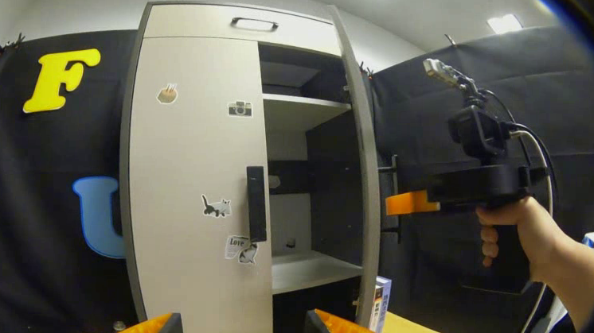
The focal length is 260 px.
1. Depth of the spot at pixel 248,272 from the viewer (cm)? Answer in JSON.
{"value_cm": 42.8}
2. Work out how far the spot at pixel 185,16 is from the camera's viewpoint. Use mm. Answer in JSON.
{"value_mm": 448}
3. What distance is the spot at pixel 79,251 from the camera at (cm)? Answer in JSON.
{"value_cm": 53.1}
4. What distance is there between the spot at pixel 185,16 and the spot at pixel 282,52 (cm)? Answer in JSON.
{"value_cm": 25.3}
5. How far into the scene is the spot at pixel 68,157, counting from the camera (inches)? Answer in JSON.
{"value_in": 21.9}
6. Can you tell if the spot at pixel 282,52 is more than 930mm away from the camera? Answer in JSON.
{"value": false}
